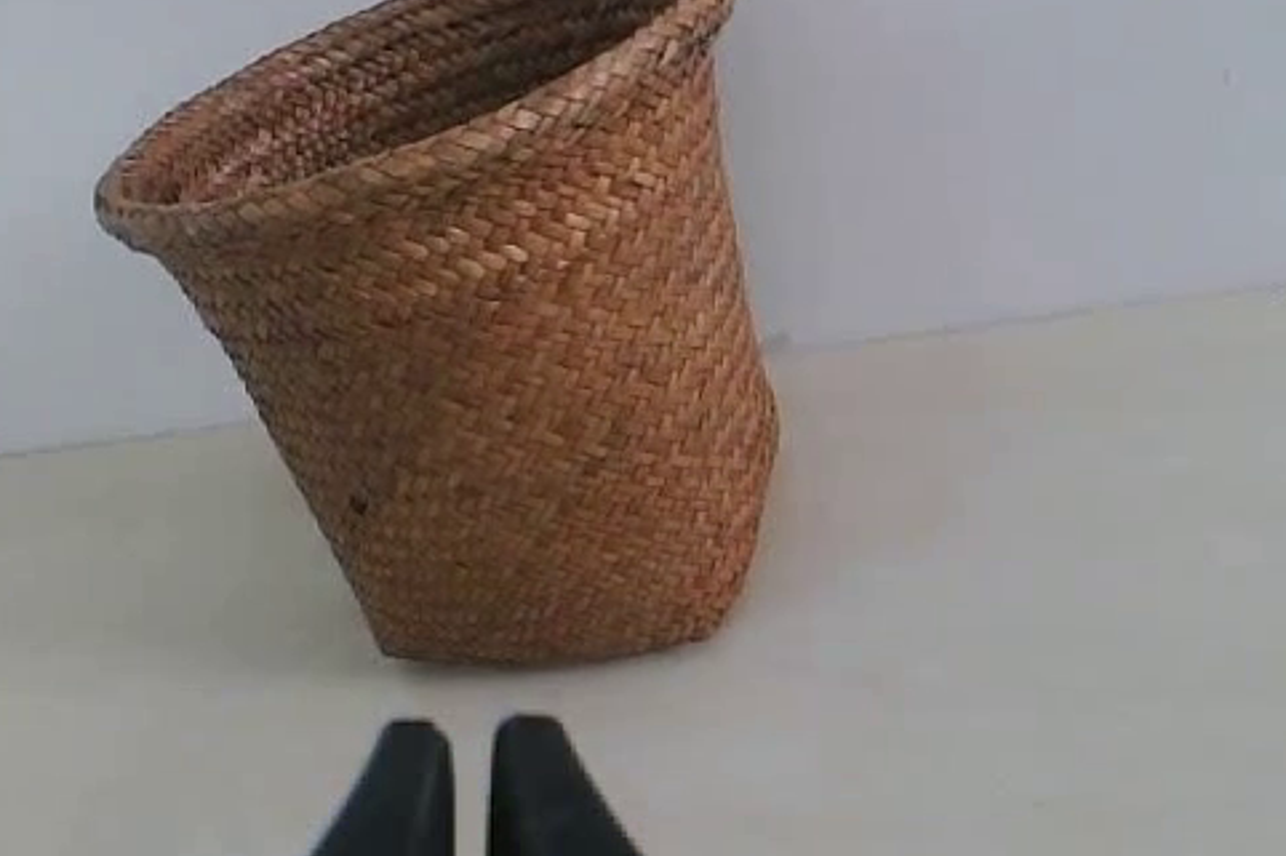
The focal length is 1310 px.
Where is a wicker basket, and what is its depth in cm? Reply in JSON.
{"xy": [444, 222], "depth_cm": 42.0}
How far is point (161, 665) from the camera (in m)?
0.675
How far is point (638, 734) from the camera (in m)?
0.508
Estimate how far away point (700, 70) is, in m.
0.459
